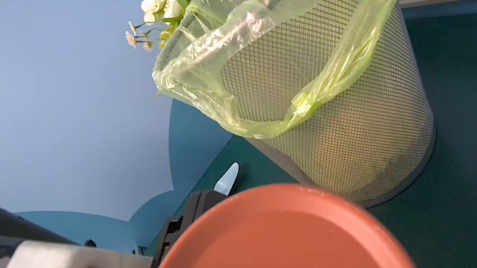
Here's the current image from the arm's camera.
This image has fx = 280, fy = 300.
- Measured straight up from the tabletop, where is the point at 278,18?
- 26.6 cm
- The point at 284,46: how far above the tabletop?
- 24.8 cm
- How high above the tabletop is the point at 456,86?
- 0.0 cm
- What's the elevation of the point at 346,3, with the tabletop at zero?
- 23.9 cm
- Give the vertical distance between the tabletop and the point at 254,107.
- 22.4 cm
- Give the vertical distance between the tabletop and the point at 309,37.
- 24.0 cm
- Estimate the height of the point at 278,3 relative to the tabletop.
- 27.3 cm
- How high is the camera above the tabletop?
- 32.5 cm
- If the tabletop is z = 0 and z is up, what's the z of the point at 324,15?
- 24.4 cm
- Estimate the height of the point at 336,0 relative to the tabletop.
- 24.5 cm
